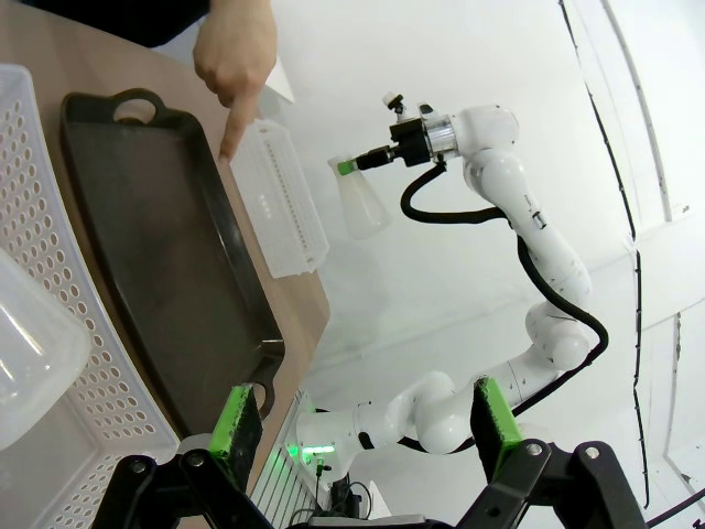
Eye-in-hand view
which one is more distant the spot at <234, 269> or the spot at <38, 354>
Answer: the spot at <234, 269>
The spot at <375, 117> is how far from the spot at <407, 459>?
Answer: approximately 147.5 centimetres
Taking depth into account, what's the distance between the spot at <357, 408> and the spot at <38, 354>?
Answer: approximately 90.8 centimetres
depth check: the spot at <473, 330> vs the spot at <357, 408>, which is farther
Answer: the spot at <473, 330>
